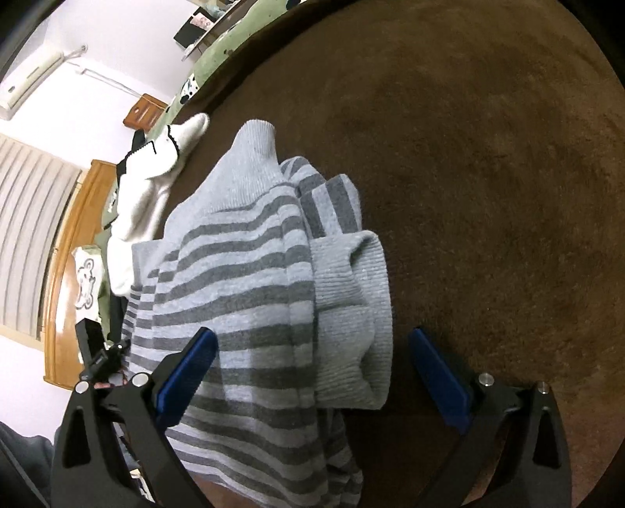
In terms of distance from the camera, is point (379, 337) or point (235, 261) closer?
point (379, 337)

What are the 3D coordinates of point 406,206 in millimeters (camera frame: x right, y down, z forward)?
(51, -29, 121)

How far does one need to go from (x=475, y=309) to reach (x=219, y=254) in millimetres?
132

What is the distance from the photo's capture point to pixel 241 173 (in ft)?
0.50

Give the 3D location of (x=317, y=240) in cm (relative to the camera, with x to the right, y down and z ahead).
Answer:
(0.3, -0.9, 11.5)

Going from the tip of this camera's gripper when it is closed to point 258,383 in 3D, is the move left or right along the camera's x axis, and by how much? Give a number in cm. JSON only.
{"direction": "left", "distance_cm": 2.3}

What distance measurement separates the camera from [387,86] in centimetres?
15.1

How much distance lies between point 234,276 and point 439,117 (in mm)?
154

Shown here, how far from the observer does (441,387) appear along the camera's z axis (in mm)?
70

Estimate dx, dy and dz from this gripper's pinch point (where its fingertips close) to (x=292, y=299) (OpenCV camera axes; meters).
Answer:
(-0.009, -0.020, -0.029)

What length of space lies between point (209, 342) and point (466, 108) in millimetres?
195

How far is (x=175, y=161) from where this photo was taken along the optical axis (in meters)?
0.46

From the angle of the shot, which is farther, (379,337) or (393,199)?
(393,199)

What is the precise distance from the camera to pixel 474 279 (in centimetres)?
8.8

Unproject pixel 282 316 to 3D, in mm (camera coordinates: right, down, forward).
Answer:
(-12, 23, 97)

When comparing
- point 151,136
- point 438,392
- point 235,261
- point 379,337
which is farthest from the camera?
point 151,136

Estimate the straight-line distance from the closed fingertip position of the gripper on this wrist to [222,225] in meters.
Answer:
0.08

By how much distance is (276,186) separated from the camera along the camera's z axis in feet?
0.45

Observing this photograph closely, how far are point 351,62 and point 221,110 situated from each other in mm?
382

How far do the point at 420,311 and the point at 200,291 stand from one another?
11.6 centimetres

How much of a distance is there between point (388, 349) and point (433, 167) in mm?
98

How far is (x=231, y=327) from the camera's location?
10.4 centimetres

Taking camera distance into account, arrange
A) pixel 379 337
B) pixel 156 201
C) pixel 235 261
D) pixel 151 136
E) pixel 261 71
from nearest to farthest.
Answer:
pixel 379 337 → pixel 235 261 → pixel 261 71 → pixel 156 201 → pixel 151 136

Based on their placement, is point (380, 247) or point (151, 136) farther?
point (151, 136)

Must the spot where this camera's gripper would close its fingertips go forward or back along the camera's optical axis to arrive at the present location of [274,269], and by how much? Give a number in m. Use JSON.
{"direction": "back", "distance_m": 0.020}

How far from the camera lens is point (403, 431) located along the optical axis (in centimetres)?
8.6

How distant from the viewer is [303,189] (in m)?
0.14
